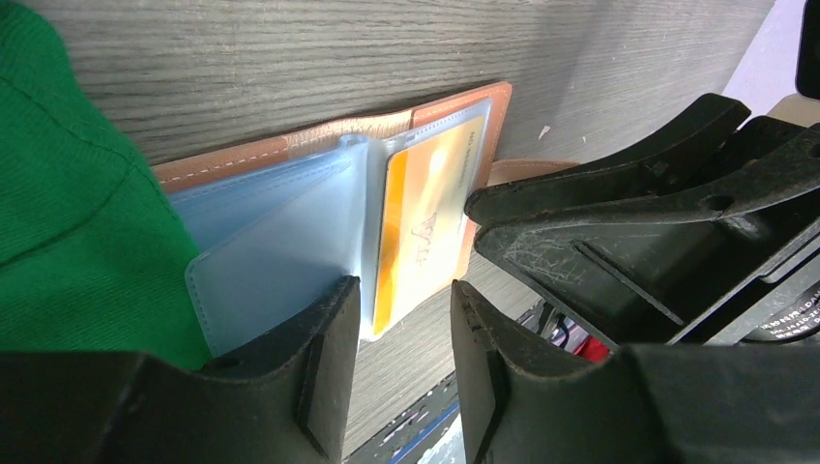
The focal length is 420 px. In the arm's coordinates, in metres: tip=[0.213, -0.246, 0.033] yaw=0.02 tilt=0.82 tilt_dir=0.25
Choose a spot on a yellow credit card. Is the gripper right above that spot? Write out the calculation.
Yellow credit card: pixel (431, 169)
Spot straight below the gripper: (381, 269)
Error right in the picture ≈ 0.027 m
Error up in the picture ≈ 0.031 m
Picture right, in the arm's axes = (cos(yaw), sin(yaw)) = (cos(0.02), sin(0.02)) = (1.000, 0.020)
Picture up, in the arm's axes = (-sin(yaw), cos(yaw)) = (-0.020, 1.000)
Move = error right × picture right + error up × picture up = 0.027 × (1.000, 0.020) + 0.031 × (-0.020, 1.000) = (0.026, 0.032) m
New position = tip + move = (0.213, -0.246) + (0.026, 0.032) = (0.239, -0.214) m
Distance to move = √(0.026² + 0.032²) = 0.041 m
Lined up (within 0.02 m)? 0.041 ≥ 0.02, so no
